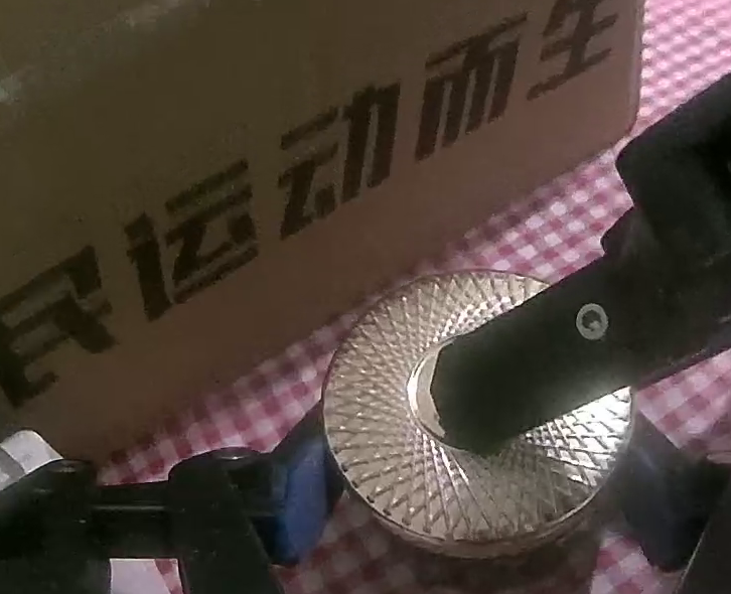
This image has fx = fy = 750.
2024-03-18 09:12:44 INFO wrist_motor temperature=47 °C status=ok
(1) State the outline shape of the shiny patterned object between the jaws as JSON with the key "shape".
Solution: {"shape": "round"}
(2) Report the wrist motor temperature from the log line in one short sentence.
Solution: The wrist motor temperature is 47 °C.
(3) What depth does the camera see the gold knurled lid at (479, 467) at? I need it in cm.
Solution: 12.3
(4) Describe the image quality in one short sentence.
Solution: The image is somewhat soft and grainy, with bright glare on the shiny surface.
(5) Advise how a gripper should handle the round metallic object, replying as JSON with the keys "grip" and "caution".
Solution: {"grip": "close the jaws evenly on opposite sides of the rim", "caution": "use gentle force, as the shiny surface may slip or scratch"}
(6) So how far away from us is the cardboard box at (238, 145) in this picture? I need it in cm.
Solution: 15.9
